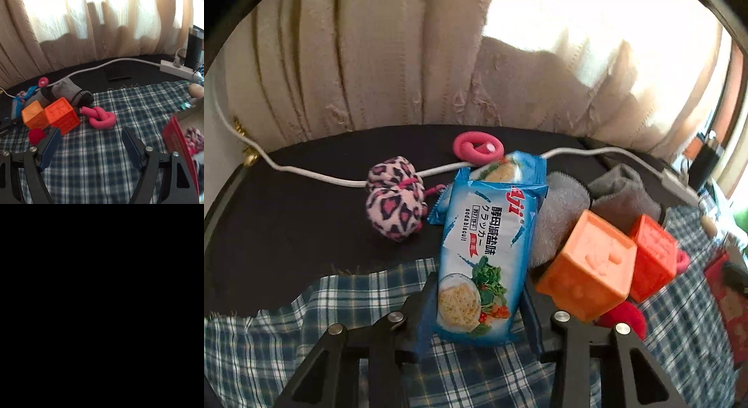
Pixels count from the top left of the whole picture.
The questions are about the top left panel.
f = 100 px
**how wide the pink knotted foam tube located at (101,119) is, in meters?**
Maybe 0.044 m.

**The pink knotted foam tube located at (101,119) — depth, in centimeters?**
Roughly 20.0 cm from the viewpoint.

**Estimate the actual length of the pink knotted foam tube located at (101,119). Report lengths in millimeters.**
Approximately 73 mm.

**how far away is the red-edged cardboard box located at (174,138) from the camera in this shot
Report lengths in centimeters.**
The red-edged cardboard box located at (174,138) sits about 11.5 cm away.

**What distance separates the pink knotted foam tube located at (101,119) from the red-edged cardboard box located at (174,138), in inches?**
roughly 5.7 in

